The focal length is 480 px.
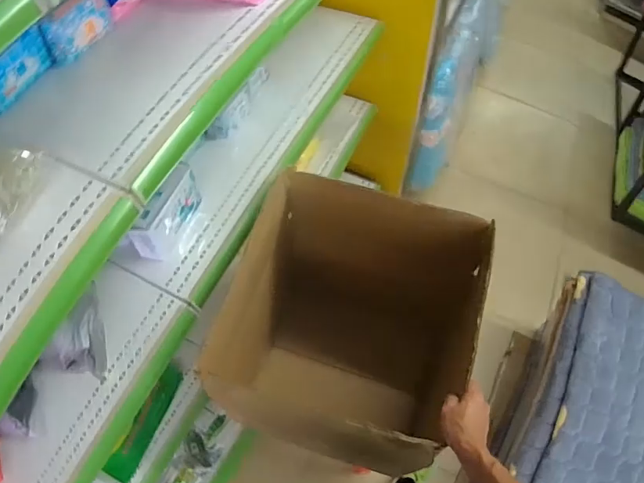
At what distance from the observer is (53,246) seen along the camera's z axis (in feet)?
1.57

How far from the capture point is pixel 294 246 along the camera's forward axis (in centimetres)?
120.9

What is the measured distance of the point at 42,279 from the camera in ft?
1.50

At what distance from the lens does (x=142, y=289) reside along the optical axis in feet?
2.66

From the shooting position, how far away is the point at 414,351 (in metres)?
1.30

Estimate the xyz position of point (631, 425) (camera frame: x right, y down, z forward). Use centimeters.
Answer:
(82.8, 47.7, 101.0)

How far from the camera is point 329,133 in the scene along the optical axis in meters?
1.41

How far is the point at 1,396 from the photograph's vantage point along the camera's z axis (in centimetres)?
40.2

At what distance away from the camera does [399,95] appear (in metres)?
1.46

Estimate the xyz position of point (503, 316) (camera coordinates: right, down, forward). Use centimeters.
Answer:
(74.6, 30.1, 185.5)

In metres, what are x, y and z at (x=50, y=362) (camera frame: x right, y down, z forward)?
(-0.466, 0.211, 0.719)

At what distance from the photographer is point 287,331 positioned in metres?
1.43
